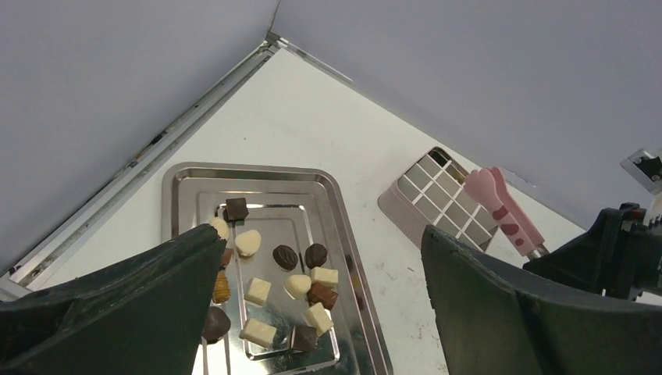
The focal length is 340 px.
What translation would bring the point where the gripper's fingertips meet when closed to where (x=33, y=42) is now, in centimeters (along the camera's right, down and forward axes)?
(-21.9, -13.0, 10.4)

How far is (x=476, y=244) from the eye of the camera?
0.552 meters

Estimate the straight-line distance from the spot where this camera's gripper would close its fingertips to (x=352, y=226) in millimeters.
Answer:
384

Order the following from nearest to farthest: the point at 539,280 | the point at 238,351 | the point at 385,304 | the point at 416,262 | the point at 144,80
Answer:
the point at 539,280, the point at 238,351, the point at 144,80, the point at 385,304, the point at 416,262

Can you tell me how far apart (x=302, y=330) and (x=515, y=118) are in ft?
2.023

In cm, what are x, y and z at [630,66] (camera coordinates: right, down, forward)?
(52.1, -21.7, 57.7)

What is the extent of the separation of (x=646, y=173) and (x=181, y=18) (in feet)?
1.722

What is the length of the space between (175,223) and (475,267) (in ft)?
1.324

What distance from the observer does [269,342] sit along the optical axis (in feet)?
1.220

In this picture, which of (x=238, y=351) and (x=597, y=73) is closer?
(x=238, y=351)

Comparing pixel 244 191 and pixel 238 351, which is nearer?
pixel 238 351

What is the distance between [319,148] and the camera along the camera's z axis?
0.598 metres

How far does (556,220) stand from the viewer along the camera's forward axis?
2.537 ft

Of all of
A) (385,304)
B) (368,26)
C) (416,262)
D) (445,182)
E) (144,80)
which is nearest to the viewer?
(144,80)

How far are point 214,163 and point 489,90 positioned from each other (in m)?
0.557

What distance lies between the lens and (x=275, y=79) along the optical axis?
0.659m

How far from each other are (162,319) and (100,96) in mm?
349

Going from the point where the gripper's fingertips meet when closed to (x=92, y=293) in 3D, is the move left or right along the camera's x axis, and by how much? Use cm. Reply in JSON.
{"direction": "left", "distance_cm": 4.7}

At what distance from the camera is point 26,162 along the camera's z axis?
1.018 ft

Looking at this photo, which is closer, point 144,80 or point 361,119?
point 144,80

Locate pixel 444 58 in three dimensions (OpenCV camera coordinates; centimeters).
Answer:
(23.1, -26.6, 67.3)

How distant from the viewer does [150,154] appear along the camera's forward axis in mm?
498

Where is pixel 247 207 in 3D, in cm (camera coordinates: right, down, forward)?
(-11.0, 2.1, 45.5)

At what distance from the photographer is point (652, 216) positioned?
31.1 centimetres

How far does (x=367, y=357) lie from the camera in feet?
1.379

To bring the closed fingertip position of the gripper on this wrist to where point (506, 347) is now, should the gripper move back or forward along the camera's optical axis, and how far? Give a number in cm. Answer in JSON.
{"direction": "back", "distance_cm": 7.4}

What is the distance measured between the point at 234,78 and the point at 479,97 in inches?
19.60
